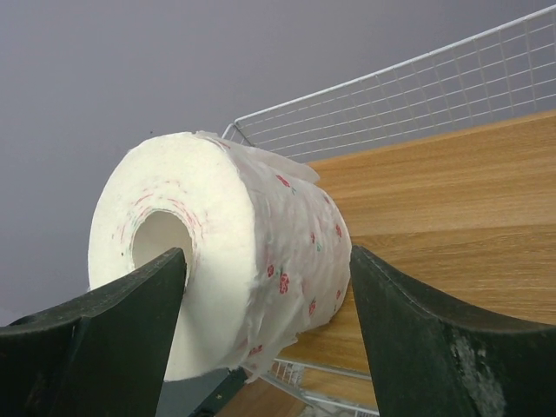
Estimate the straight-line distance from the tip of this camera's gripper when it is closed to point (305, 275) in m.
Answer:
0.034

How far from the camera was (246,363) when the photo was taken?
155mm

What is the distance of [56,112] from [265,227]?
1.477ft

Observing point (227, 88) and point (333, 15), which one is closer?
point (333, 15)

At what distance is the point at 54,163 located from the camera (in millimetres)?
500

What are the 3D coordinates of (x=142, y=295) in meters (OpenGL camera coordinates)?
(-0.042, -0.026, -0.102)

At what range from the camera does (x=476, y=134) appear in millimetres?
258

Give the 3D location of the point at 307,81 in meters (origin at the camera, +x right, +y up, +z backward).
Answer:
(0.034, 0.157, -0.414)

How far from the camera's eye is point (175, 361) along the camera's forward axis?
148 millimetres

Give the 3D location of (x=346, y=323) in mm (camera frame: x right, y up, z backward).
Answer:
(42, -73, -219)

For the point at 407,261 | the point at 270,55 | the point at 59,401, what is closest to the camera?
the point at 59,401

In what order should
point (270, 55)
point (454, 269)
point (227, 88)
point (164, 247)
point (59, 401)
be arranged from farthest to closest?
point (227, 88)
point (270, 55)
point (454, 269)
point (164, 247)
point (59, 401)

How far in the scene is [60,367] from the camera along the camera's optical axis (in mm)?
65

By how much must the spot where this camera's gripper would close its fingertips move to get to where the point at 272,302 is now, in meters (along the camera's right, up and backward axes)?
(0.003, -0.021, -0.003)

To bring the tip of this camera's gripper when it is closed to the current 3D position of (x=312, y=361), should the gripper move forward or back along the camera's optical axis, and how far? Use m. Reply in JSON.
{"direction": "forward", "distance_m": 0.068}

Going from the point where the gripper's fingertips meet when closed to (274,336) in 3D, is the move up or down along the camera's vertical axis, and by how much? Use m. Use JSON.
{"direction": "down", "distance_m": 0.040}

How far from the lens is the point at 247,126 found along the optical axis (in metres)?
0.365

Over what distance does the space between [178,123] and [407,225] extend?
33.9 centimetres

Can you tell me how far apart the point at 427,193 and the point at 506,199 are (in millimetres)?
50

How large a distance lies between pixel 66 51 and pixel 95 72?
1.46 inches

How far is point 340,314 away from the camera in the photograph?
0.225m

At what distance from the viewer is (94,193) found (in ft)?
1.758

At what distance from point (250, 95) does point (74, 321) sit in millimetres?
394

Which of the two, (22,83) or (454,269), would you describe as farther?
(22,83)

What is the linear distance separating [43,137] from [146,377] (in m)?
0.495

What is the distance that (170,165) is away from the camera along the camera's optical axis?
152mm

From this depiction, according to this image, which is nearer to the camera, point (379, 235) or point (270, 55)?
point (379, 235)
